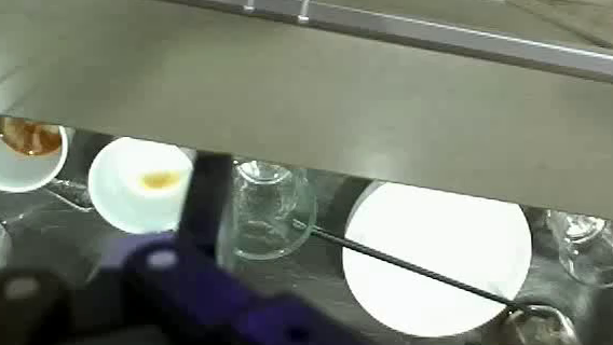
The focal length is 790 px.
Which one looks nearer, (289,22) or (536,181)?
(289,22)

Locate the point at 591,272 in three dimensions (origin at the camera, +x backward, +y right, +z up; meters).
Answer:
(-0.738, 0.262, -0.091)

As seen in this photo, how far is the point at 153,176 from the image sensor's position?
0.724m

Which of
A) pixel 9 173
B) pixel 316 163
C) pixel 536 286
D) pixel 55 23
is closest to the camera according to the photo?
pixel 55 23

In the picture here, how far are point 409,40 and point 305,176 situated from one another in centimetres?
19.4

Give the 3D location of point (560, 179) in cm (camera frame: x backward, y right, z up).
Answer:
(-54.9, 17.5, -0.4)

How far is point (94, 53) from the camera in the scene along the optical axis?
507 mm

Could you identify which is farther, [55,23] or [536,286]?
[536,286]

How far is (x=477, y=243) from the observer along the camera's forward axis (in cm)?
70.9

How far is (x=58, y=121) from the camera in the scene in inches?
20.53

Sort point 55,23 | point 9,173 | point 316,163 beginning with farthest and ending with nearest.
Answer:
1. point 9,173
2. point 316,163
3. point 55,23

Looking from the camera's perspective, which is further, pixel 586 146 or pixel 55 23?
pixel 586 146

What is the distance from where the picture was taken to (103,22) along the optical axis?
1.644 feet

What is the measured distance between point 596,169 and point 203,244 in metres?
0.472

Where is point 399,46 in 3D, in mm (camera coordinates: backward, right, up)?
(-514, 61, 83)

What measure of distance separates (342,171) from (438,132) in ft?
0.231

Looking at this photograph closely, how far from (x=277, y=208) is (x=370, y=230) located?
0.092 meters

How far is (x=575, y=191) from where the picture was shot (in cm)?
55.3

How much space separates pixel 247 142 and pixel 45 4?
0.157m

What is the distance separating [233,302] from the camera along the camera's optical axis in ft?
0.344

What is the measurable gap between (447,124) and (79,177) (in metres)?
0.332

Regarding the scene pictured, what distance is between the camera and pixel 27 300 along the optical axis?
10.7 centimetres

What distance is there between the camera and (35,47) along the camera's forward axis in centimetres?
50.5
